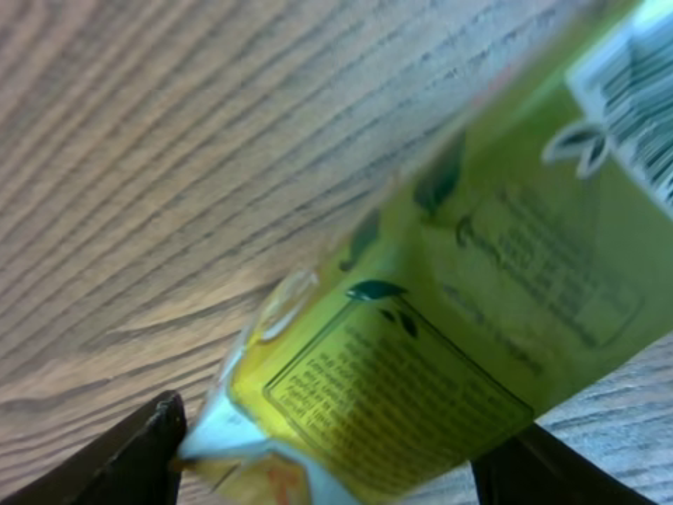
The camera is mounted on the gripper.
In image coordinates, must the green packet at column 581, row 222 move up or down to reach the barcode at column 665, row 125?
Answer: up
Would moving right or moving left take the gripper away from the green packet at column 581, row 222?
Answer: left
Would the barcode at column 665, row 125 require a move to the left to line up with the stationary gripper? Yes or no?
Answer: yes
